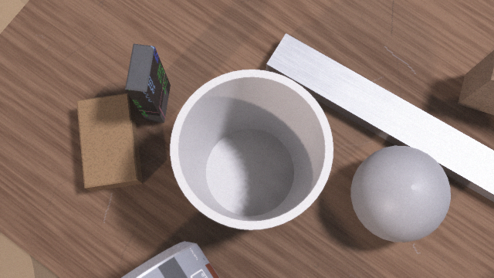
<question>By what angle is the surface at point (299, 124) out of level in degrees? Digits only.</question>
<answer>84</answer>
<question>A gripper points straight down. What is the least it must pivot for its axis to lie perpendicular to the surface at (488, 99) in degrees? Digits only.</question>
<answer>90</answer>
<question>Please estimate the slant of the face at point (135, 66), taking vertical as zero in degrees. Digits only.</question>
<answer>90</answer>
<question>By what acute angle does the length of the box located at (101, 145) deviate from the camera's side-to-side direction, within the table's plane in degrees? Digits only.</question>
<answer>81</answer>
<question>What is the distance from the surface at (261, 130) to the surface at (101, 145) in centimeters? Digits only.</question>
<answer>9.1</answer>
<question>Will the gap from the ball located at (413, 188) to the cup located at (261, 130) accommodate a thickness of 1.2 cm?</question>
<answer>yes</answer>
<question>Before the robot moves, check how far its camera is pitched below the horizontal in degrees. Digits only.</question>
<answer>78</answer>
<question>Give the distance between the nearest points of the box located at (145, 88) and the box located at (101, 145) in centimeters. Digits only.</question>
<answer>0.6</answer>
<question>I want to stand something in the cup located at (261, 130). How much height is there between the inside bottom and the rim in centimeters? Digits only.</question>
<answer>7.1</answer>
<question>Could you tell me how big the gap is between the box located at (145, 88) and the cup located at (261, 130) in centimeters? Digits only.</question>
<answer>2.2</answer>
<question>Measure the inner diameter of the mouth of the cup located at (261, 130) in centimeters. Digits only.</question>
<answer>6.7</answer>
